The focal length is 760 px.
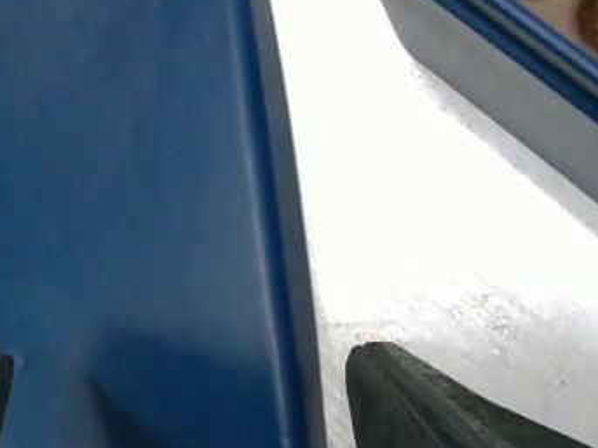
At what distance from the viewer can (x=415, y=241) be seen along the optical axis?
155 millimetres

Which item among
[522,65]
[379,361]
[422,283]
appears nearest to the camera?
[522,65]

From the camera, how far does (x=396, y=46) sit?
162 millimetres

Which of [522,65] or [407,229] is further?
[407,229]

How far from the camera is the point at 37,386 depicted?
0.168 metres

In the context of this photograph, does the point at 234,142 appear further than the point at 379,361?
Yes

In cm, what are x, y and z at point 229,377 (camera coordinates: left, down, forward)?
(1.5, 3.2, 15.4)

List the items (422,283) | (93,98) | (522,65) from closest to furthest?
(522,65), (422,283), (93,98)

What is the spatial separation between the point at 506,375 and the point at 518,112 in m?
0.049

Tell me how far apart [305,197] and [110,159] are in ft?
0.153

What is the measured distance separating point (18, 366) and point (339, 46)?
0.338 feet

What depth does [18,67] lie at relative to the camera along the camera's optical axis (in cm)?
18.3

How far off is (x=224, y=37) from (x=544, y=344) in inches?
3.55

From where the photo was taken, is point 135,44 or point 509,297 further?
point 135,44

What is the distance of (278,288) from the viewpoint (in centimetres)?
15.5

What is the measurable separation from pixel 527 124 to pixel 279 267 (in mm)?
54

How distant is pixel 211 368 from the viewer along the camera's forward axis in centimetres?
15.6

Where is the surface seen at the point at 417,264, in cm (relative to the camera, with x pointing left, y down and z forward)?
(-2.3, 0.8, 15.5)

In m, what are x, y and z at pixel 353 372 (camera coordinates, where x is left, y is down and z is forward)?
(-0.010, 0.029, 0.150)

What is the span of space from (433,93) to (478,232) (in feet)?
0.097

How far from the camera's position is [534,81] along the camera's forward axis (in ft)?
0.342

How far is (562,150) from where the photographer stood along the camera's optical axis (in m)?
0.131

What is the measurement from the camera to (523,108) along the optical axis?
0.125m
